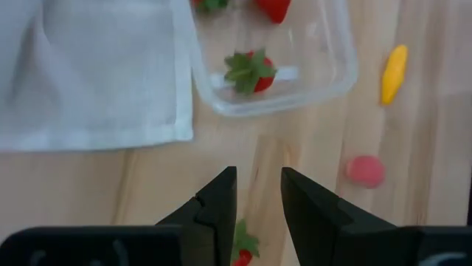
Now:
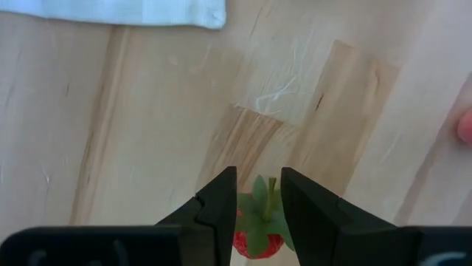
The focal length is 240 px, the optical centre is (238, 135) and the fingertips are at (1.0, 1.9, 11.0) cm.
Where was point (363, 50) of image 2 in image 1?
[277, 137]
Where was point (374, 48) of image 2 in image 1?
[283, 135]
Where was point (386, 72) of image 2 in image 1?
[293, 147]
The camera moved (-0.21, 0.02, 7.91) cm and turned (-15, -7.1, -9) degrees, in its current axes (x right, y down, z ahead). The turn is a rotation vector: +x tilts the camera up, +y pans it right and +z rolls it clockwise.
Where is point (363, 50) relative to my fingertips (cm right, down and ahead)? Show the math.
In image 1: (277, 137)
Lens distortion: small
Without the rotation = (277, 137) rotated by (15, 7.1, 9) degrees = (314, 81)
Shift in x = 314 − 363 = -49 px
Pixels from centre = 314 − 238 = 76 px
Depth = (focal length × move right − pixels from centre × move ahead) ÷ shift = (240 × (-0.21) − 76 × 7.91) ÷ (-49) = (-50.4 − 601.16) ÷ (-49) = -651.56 ÷ (-49) = 13.3 cm
Right of the camera ≈ 7.1 cm
Down from the camera ≈ -4.7 cm
Offset = (right, down, depth) − fingertips = (7.1, -4.7, 13.3) − (1.0, 1.9, 11.0) = (6.1, -6.6, 2.3) cm
Between the fingers? no
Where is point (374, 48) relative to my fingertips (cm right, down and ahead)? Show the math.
In image 1: (283, 135)
Lens distortion: small
Without the rotation = (283, 135) rotated by (15, 7.1, 9) degrees = (321, 80)
Shift in x = 321 − 374 = -53 px
Pixels from centre = 321 − 238 = 83 px
Depth = (focal length × move right − pixels from centre × move ahead) ÷ shift = (240 × (-0.21) − 83 × 7.91) ÷ (-53) = (-50.4 − 656.53) ÷ (-53) = -706.93 ÷ (-53) = 13.3 cm
Right of the camera ≈ 7.7 cm
Down from the camera ≈ -4.9 cm
Offset = (right, down, depth) − fingertips = (7.7, -4.9, 13.3) − (1.0, 1.9, 11.0) = (6.7, -6.8, 2.3) cm
Between the fingers? no
